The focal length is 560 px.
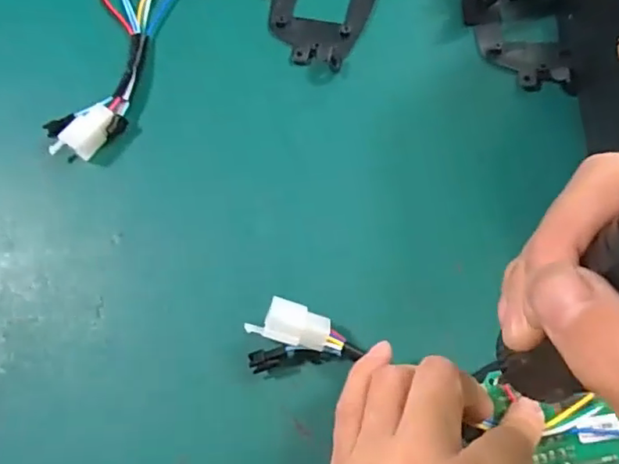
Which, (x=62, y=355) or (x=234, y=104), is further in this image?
(x=234, y=104)

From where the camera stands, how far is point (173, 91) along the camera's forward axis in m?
0.334

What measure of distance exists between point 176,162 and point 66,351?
0.114 metres

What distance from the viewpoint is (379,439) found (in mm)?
219

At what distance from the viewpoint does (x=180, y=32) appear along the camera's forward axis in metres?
0.346

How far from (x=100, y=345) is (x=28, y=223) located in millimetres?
82

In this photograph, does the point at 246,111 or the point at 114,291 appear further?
the point at 246,111

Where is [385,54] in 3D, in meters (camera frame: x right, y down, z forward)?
(0.046, -0.107, 0.333)

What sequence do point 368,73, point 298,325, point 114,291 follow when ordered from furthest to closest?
point 368,73 → point 114,291 → point 298,325

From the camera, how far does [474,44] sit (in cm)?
32.7

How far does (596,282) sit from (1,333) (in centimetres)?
27.9

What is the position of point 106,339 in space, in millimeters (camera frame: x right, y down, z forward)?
(-102, 54, 290)

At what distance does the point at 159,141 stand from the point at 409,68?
0.152 metres

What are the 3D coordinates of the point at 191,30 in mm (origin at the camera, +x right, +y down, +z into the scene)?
(-73, -125, 346)

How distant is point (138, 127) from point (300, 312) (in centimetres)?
14.7

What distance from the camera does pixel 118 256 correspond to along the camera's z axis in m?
0.305

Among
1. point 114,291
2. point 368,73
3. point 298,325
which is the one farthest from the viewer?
point 368,73

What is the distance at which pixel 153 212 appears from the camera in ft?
1.020

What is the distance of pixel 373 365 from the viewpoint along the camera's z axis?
0.242 m

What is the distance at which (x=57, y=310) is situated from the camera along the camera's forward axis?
0.295 m

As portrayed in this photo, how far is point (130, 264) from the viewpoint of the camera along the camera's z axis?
11.96 inches

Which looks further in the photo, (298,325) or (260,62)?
(260,62)

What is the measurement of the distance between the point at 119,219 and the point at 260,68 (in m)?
0.121
